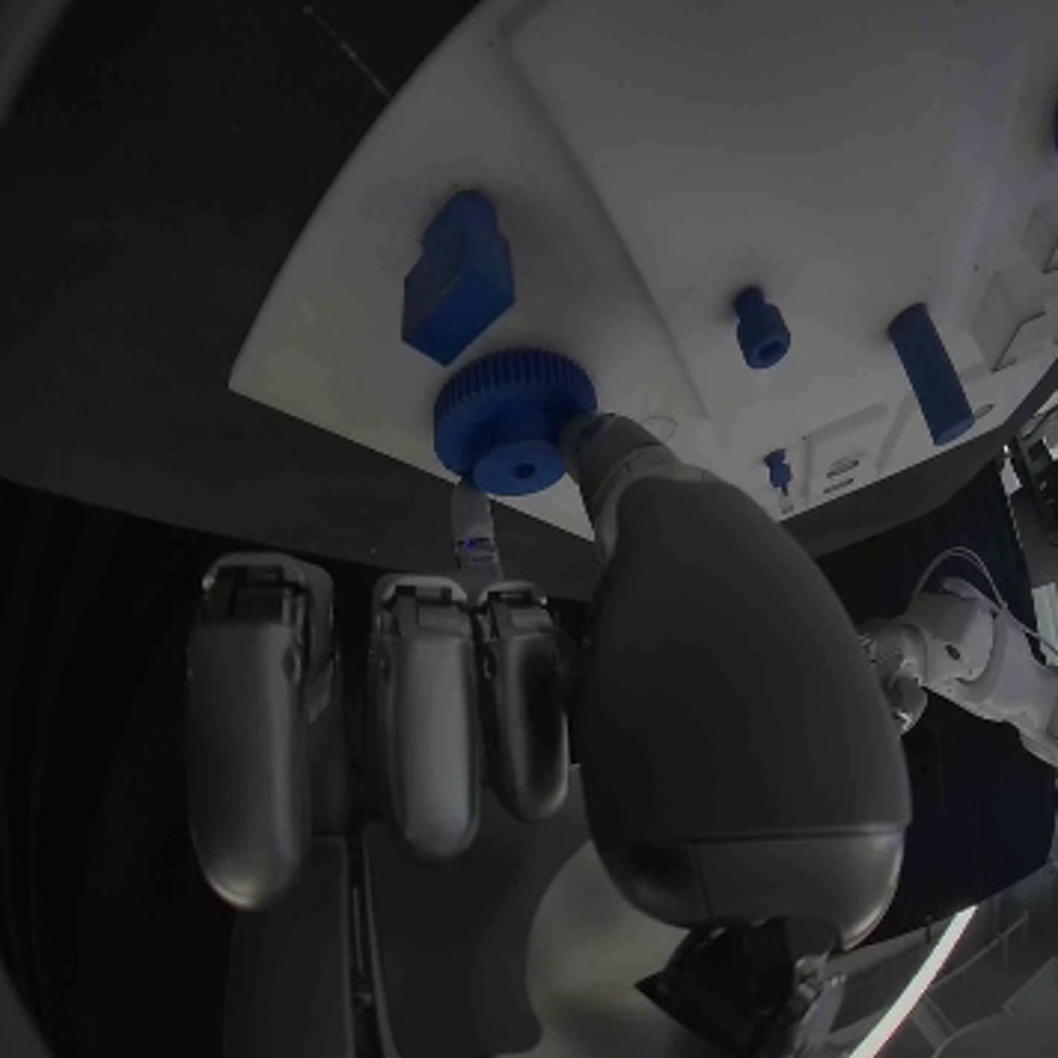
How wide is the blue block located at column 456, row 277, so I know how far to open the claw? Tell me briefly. I'd put it at 0.025 m.
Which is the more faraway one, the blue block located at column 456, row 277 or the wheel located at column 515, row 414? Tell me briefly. The wheel sits farther back.
